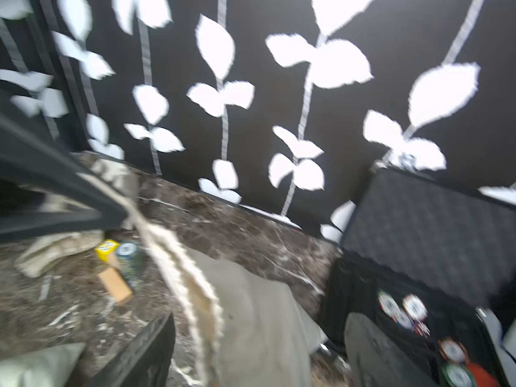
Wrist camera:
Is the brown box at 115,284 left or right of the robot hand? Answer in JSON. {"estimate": "left"}
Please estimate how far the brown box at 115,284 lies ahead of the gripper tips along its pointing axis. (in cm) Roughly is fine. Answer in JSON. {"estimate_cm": 23}
